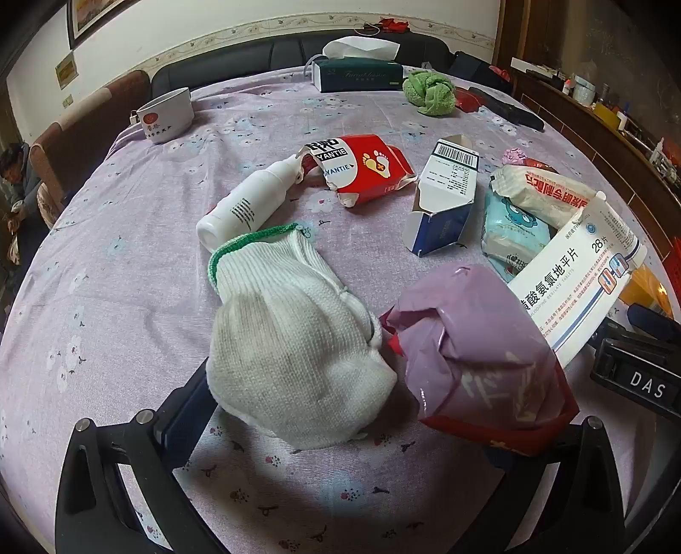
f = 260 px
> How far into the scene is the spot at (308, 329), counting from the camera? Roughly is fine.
~7cm
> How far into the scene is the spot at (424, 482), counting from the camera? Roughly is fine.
~8cm
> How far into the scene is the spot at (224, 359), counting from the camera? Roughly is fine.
~6cm
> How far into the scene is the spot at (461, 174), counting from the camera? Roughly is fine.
~14cm
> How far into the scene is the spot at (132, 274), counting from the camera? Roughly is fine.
~14cm
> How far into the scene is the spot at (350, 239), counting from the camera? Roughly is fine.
~15cm
